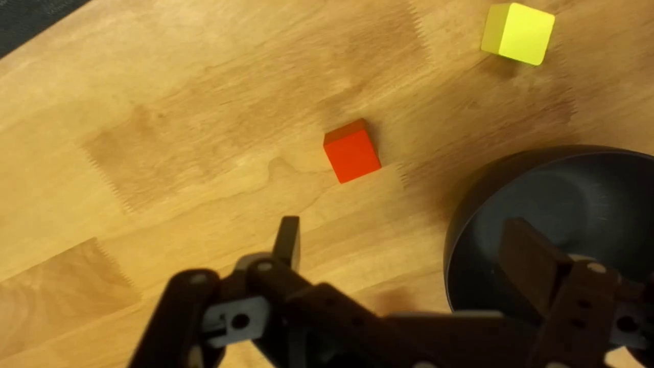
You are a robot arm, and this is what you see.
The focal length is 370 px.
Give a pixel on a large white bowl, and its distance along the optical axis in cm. not in this picture
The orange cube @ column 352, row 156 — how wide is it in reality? 3 centimeters
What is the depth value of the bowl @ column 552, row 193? 30 centimeters
